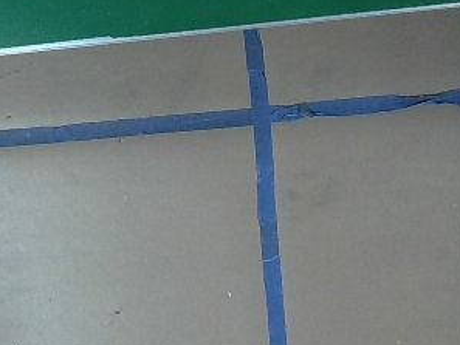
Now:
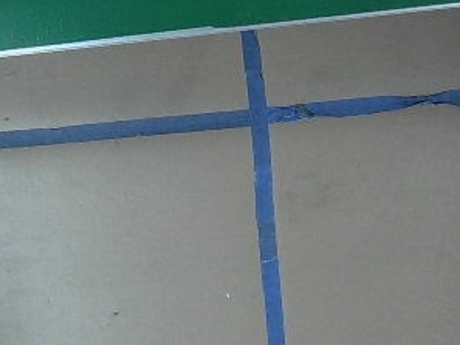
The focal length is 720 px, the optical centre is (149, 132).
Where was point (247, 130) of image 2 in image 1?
[249, 129]
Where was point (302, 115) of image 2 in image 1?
[305, 113]
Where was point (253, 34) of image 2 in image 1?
[256, 33]
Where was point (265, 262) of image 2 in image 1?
[267, 261]
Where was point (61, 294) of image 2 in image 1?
[62, 293]
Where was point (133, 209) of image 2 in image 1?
[135, 208]
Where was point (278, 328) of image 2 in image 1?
[279, 327]
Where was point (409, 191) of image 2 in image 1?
[411, 190]
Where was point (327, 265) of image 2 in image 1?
[329, 264]
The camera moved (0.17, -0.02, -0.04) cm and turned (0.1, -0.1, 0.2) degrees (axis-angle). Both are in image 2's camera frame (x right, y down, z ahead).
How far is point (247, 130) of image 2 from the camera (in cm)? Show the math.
In image 1: (249, 129)
Lens distortion: small
Without the rotation = (249, 129) rotated by (-0.1, 0.1, -0.2) degrees = (250, 130)
Disparity in x = 250 - 247 = 3 px, too small to triangulate
Depth ≈ 41.3 cm
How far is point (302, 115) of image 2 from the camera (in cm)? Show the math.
In image 1: (305, 113)
Lens distortion: small
Without the rotation = (305, 113) rotated by (-0.1, 0.1, -0.2) degrees = (306, 114)
Disparity in x = 306 - 302 = 4 px, too small to triangulate
Depth ≈ 41.0 cm
